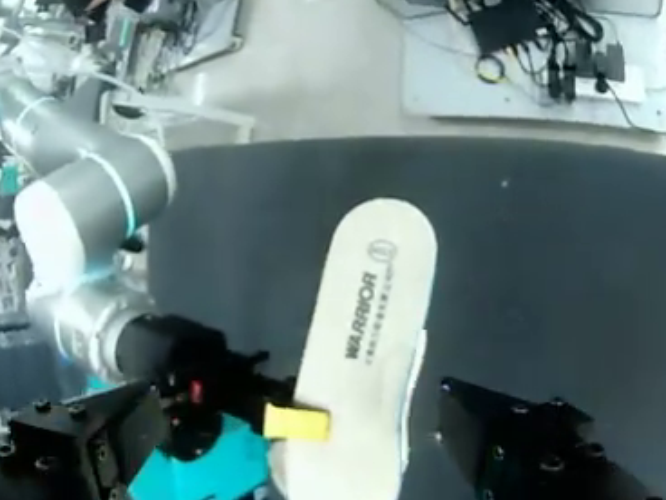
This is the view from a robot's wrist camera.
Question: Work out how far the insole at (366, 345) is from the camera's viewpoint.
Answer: Around 22 centimeters.

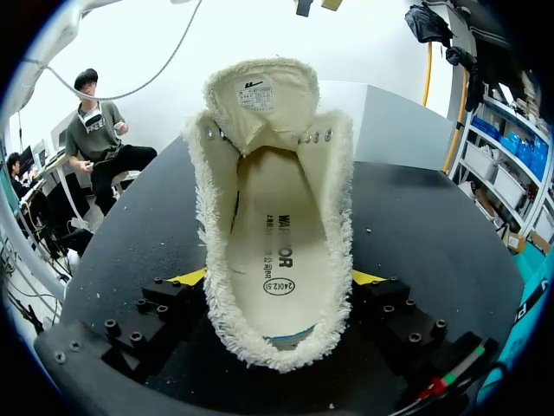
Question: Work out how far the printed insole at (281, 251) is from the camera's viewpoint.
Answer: Around 12 centimeters.

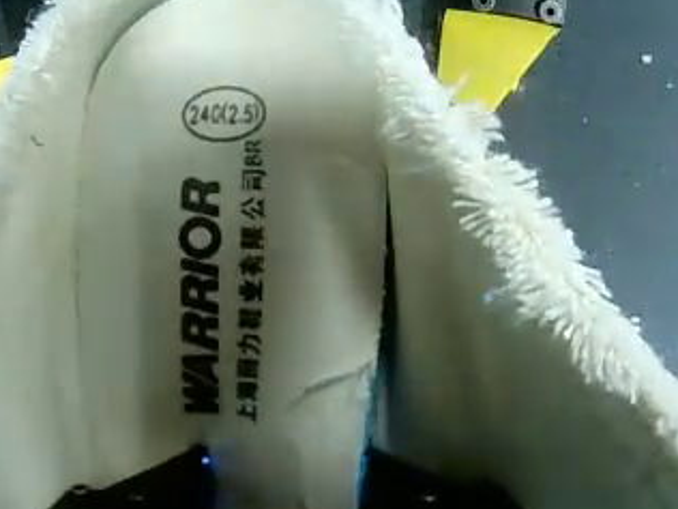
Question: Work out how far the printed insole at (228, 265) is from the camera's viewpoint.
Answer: Around 9 centimeters.

